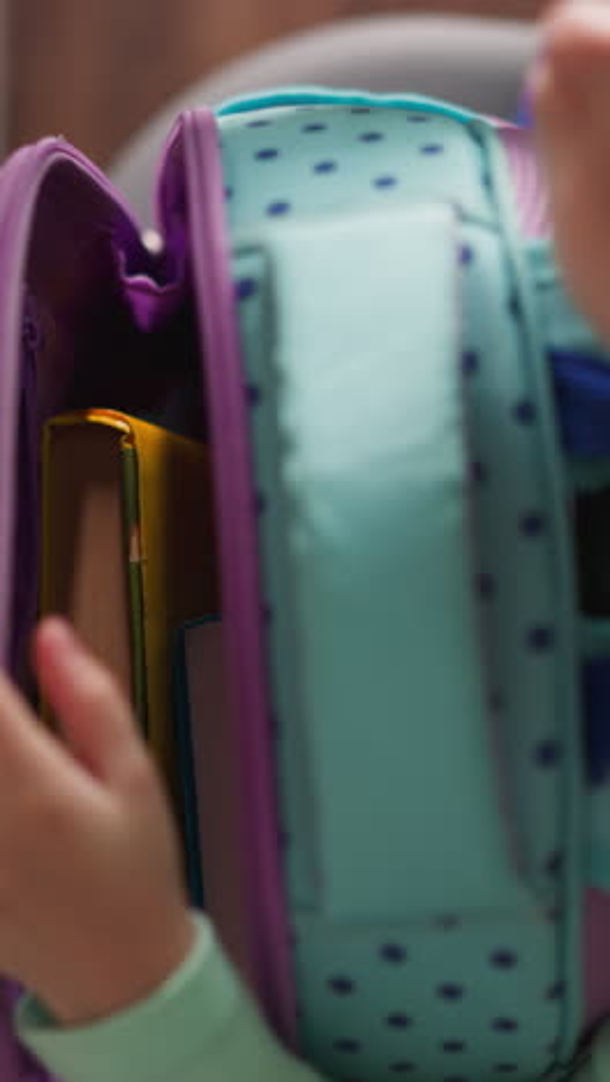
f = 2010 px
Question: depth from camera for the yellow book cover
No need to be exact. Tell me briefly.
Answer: 605 millimeters from the camera.

